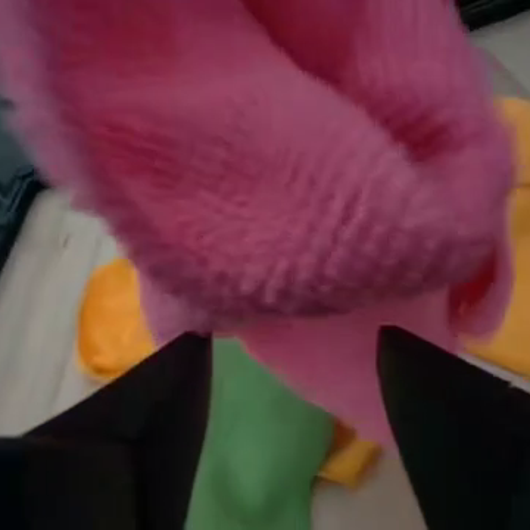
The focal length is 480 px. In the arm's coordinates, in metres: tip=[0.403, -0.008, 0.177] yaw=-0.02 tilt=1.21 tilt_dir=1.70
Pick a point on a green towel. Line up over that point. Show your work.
Green towel: at (251, 440)
Spot straight below the gripper: (305, 352)
Error right in the image ≈ -0.072 m
Error up in the image ≈ 0.063 m, ignoring height (the point only appears below the landing spot because of the viewpoint)
Image right, in the arm's axes = (cos(yaw), sin(yaw)) = (cos(-0.02), sin(-0.02)) = (1.000, -0.020)
Image up, in the arm's axes = (-sin(yaw), cos(yaw)) = (0.020, 1.000)
Move = error right * image right + error up * image up = -0.072 * (1.000, -0.020) + 0.063 * (0.020, 1.000) = (-0.071, 0.064) m
Target = tip + move = (0.403, -0.008) + (-0.071, 0.064) = (0.332, 0.056) m
Length of the move = sqrt((-0.071)^2 + 0.064^2) = 0.096 m
Lined up already (within 0.02 m)? 0.096 >= 0.02, so no
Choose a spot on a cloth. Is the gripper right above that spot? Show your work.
Cloth: at (273, 192)
Spot straight below the gripper: (305, 352)
Error right in the image ≈ 0.005 m, ignoring height (the point only appears left of the landing spot because of the viewpoint)
Error up in the image ≈ 0.014 m
Image right, in the arm's axes = (cos(yaw), sin(yaw)) = (cos(-0.02), sin(-0.02)) = (1.000, -0.020)
Image up, in the arm's axes = (-sin(yaw), cos(yaw)) = (0.020, 1.000)
Move = error right * image right + error up * image up = 0.005 * (1.000, -0.020) + 0.014 * (0.020, 1.000) = (0.005, 0.014) m
Target = tip + move = (0.403, -0.008) + (0.005, 0.014) = (0.408, 0.006) m
Length of the move = sqrt(0.005^2 + 0.014^2) = 0.015 m
Lined up (within 0.02 m)? 0.015 < 0.02, so yes
